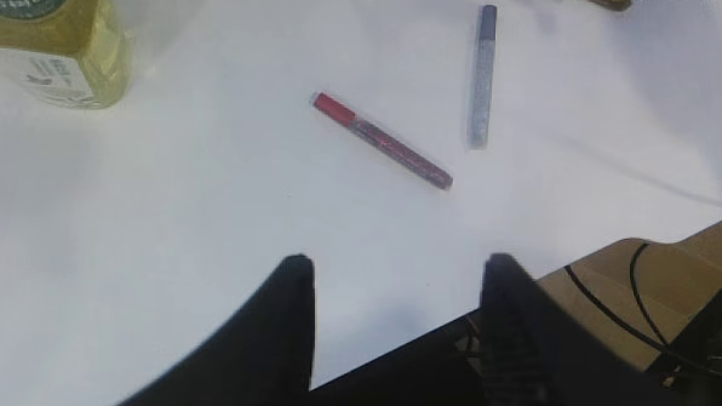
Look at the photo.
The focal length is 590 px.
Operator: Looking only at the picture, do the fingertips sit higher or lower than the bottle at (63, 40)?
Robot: In the picture, the fingertips appear lower than the bottle at (63, 40).
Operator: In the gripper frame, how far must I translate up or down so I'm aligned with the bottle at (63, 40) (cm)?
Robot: Around 0.9 cm up, I think.
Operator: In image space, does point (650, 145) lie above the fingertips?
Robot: Yes.
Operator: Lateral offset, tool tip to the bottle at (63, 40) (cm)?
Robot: 17.0 cm left.
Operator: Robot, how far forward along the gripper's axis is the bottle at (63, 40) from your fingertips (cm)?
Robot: That'd be 20.2 cm.
